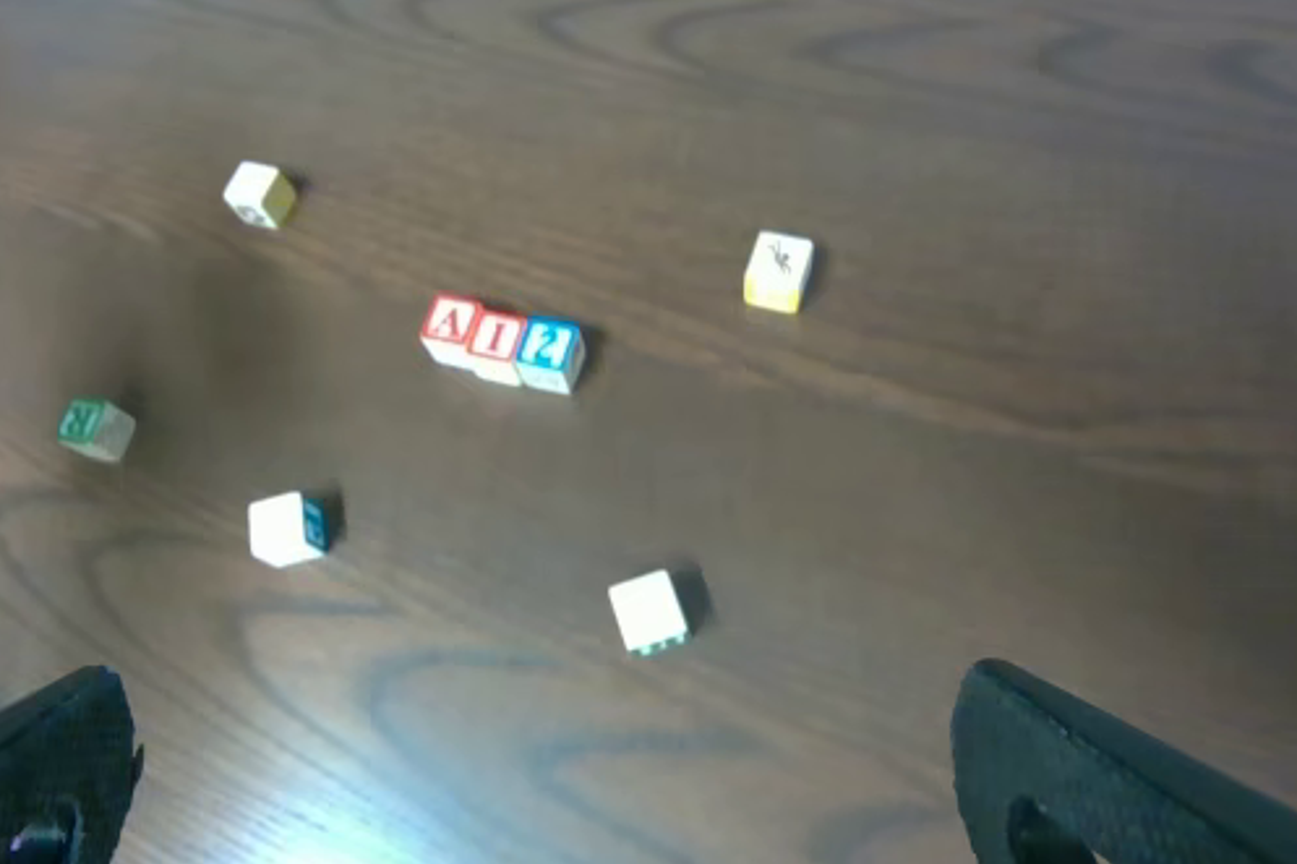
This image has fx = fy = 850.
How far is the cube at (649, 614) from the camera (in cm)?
39.1
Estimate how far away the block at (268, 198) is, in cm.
55.0
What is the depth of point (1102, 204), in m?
0.47
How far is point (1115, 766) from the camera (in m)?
0.07
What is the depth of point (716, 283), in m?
0.50
